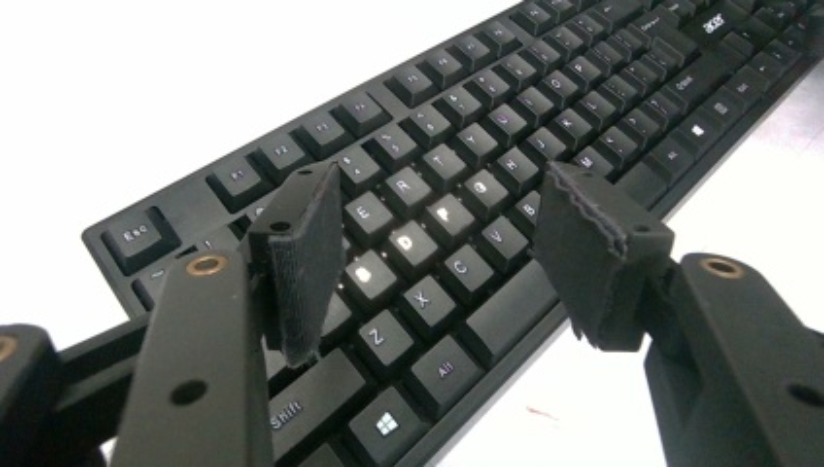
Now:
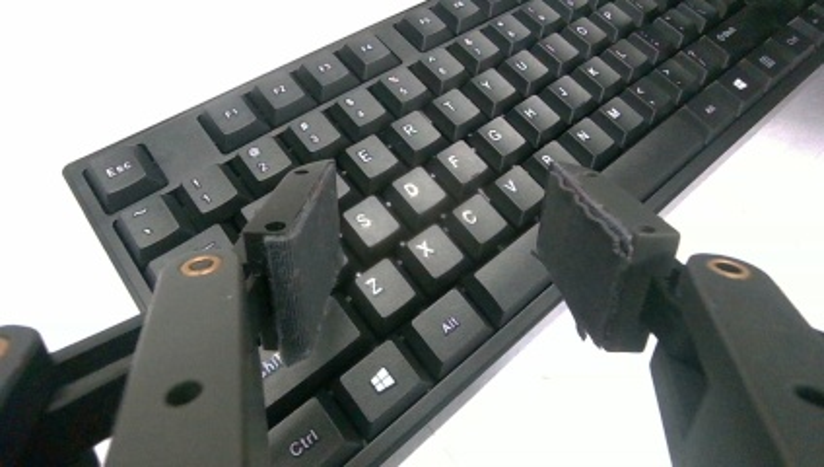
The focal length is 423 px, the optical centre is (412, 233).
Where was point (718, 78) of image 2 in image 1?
[678, 125]
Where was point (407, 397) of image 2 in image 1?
[409, 439]
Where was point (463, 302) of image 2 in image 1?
[457, 347]
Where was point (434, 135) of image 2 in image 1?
[425, 189]
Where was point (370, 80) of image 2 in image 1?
[364, 137]
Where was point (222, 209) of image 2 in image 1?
hidden
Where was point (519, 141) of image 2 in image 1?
[502, 192]
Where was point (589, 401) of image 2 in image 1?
[573, 431]
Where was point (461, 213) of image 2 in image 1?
[452, 263]
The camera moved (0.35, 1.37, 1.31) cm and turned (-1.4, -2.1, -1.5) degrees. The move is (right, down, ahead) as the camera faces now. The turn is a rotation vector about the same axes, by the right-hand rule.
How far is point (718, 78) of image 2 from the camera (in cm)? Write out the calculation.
In image 1: (678, 125)
Lens distortion: small
Corrected for the turn = (678, 125) rotated by (1.4, 2.1, 1.5) degrees = (705, 119)
Parallax in y = 119 - 78 = 41 px
Pixels from centre = 119 - 233 = -114 px
Depth = (focal length * move down - pixels from centre * move ahead) / parallax = (423 * 1.37 - (-114) * 1.31) / 41 = (579.51 - (-149.34)) / 41 = 728.85 / 41 = 17.8 cm
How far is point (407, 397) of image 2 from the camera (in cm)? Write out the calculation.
In image 1: (409, 439)
Lens distortion: small
Corrected for the turn = (409, 439) rotated by (1.4, 2.1, 1.5) degrees = (419, 426)
Parallax in y = 426 - 397 = 29 px
Pixels from centre = 426 - 233 = 193 px
Depth = (focal length * move down - pixels from centre * move ahead) / parallax = (423 * 1.37 - 193 * 1.31) / 29 = (579.51 - 252.83) / 29 = 326.68 / 29 = 11.3 cm
